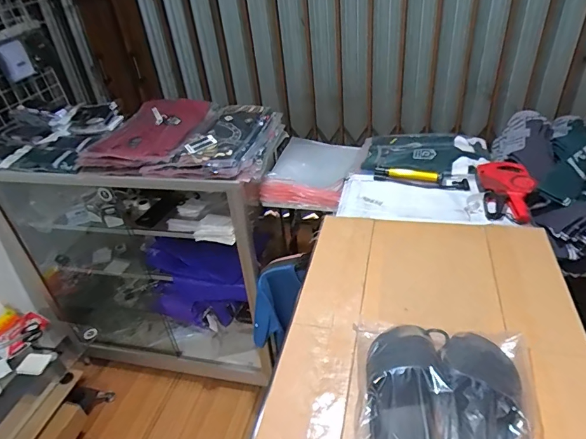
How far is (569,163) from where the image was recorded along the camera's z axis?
1036mm

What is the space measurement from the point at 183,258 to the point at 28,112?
30.77 inches

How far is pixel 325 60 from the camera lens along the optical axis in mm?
2176

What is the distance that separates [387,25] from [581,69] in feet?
2.972

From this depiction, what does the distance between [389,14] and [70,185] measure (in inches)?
64.89

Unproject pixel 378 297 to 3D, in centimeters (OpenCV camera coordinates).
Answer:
(17.0, 15.4, 80.5)

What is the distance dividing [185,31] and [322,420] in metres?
2.428

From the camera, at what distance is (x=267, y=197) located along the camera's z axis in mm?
1321

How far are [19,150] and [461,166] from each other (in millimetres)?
1417

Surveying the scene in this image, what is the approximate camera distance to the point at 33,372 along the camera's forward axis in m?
1.471

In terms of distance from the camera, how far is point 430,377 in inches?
22.70

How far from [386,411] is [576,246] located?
64.1 centimetres

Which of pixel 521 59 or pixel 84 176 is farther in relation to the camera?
pixel 521 59

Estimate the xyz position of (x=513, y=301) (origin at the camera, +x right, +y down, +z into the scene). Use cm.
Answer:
(41.8, 15.5, 77.0)

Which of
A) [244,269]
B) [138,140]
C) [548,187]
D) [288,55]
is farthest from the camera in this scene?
[288,55]

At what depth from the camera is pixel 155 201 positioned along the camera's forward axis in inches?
60.09

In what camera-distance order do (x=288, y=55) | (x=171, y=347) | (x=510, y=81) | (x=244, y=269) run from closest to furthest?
1. (x=244, y=269)
2. (x=171, y=347)
3. (x=510, y=81)
4. (x=288, y=55)

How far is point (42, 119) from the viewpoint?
147.0 centimetres

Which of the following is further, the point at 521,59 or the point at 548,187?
the point at 521,59

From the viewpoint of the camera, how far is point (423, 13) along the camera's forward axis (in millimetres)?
1978

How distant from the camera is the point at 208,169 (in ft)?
3.625

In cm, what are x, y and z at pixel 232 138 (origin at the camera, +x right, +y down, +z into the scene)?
(-18.0, -24.1, 121.0)

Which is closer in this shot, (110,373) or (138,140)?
(138,140)
